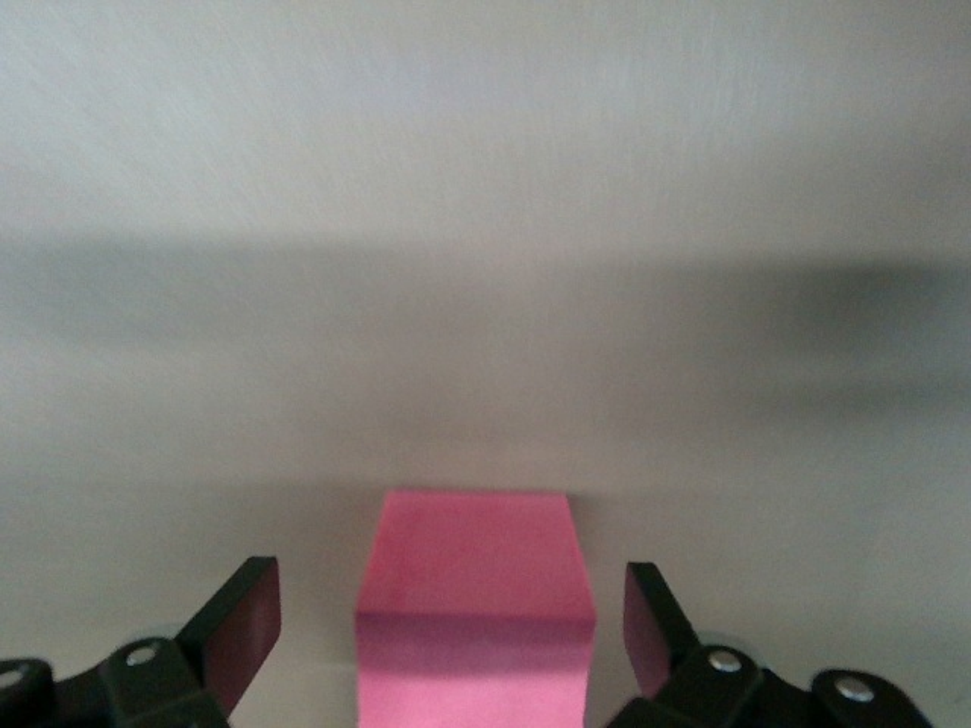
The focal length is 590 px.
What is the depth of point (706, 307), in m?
0.178
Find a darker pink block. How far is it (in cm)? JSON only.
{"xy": [472, 608], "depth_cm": 14.3}
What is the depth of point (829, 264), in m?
0.174
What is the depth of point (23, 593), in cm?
20.8
